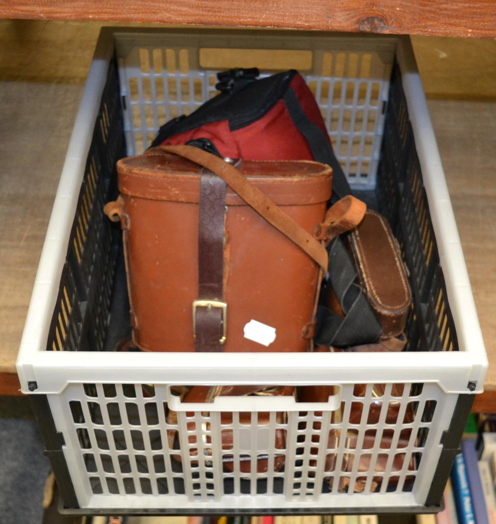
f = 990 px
what length is the leather case lid at <187, 176>
Options: 0.191 m | 0.351 m
0.191 m
Tell me the width of the brown leather binocular case at <224, 248> in the real world.
Options: 0.102 m | 0.187 m | 0.344 m
0.187 m
